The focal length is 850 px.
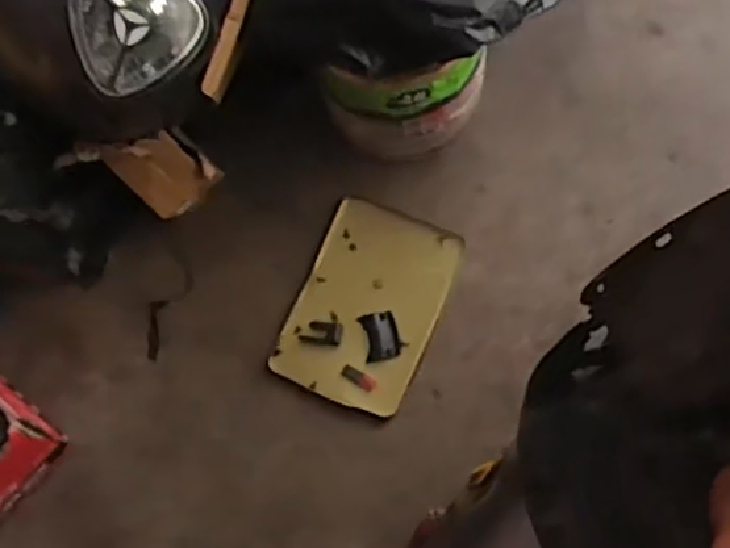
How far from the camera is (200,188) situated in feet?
4.30

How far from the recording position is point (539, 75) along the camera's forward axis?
1.33m

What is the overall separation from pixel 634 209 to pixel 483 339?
310 mm

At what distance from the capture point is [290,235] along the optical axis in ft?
4.45

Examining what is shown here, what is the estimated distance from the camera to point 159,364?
1330 millimetres

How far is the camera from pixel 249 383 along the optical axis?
1.32 m

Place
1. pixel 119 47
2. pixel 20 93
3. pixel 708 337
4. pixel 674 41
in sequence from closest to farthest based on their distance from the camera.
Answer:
pixel 708 337 < pixel 119 47 < pixel 20 93 < pixel 674 41

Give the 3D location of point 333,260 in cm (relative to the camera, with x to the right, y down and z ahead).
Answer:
(-4.8, -1.8, 135.4)

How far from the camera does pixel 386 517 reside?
127.2 cm

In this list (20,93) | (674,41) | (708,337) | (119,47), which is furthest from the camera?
(674,41)

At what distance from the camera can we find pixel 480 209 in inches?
53.55

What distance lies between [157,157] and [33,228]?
213 mm

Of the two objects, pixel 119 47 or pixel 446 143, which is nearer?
pixel 119 47

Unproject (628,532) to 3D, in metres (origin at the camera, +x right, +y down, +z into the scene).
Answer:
(0.203, 0.199, 0.628)

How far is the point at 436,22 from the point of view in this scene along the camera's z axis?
3.440 ft

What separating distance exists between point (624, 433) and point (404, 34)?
61.6 cm

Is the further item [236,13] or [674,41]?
[674,41]

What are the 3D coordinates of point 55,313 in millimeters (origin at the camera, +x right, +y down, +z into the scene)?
(-499, 67, 1416)

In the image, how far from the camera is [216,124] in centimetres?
128.8

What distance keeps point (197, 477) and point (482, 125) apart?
2.280 ft

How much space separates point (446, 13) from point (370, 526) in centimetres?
73.3

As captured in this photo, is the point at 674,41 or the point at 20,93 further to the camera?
the point at 674,41

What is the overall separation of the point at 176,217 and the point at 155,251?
0.223ft
